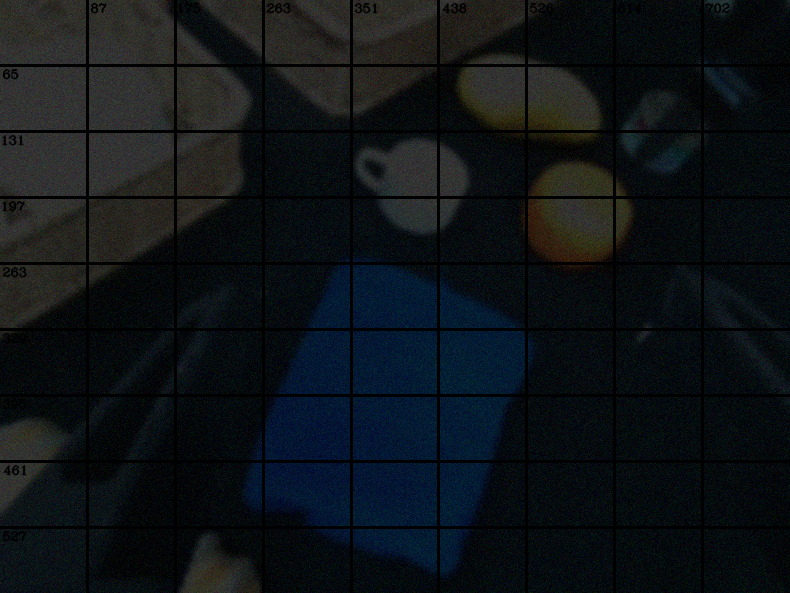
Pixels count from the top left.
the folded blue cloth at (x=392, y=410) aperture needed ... 117 millimeters
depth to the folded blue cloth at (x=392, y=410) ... 289 millimeters
